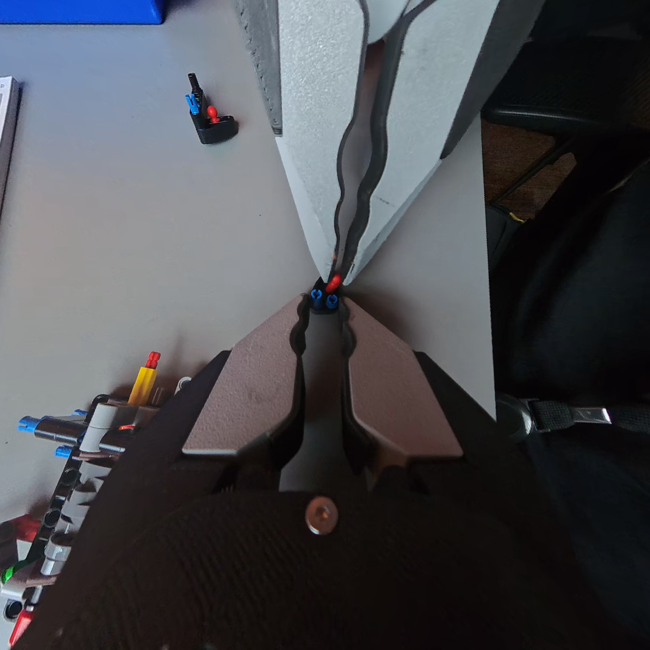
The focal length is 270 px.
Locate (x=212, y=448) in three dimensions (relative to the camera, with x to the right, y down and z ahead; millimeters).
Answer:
(-27, 29, 65)

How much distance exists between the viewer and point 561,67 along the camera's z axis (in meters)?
0.23

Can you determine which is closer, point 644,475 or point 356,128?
point 644,475

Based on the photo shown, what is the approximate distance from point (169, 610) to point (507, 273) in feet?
0.91

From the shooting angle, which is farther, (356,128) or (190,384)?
(356,128)

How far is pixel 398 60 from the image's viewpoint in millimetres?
83

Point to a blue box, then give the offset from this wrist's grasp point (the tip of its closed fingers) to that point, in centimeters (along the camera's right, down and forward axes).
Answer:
(77, 10), offset (-17.1, -20.3, 3.7)

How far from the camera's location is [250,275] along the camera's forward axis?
0.516 feet

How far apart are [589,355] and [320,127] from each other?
181 mm

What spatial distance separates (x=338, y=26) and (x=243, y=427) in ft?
0.38

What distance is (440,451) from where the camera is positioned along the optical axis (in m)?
0.06

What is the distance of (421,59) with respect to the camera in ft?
0.27

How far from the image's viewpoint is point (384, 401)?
0.252 ft

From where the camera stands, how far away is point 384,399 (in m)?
0.08

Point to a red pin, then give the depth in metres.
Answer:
[332,283], 0.139 metres

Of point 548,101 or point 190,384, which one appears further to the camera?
point 548,101

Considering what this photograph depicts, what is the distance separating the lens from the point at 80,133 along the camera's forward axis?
0.17m

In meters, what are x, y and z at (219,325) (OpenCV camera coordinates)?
(-0.058, 0.000, 0.150)

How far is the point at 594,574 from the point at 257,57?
284 millimetres
